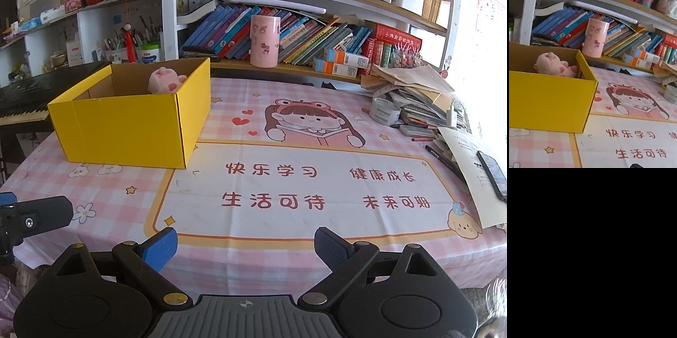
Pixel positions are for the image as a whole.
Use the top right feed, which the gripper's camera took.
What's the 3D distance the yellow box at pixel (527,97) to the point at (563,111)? About 6.8 centimeters.
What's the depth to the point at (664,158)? About 36.1 centimeters.
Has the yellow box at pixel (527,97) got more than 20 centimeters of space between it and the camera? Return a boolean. True
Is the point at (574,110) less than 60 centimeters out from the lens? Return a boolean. True
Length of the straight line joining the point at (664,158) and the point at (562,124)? About 24.0 centimeters.
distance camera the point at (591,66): About 83.8 centimeters.
